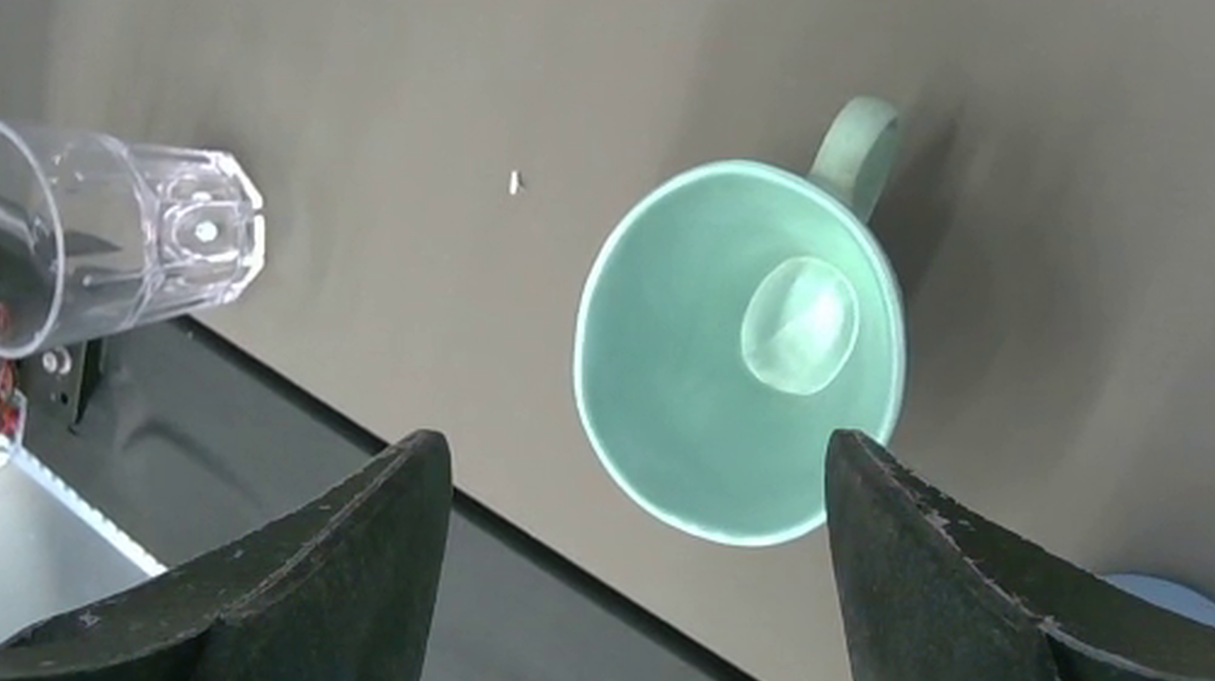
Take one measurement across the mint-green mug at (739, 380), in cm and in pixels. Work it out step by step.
Physical span ≈ 9.4 cm
Endpoints: (739, 161), (739, 544)
Span in pixels = 544 − 161 = 383 px
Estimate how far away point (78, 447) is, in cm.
47.1
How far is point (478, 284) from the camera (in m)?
0.342
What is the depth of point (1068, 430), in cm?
25.4
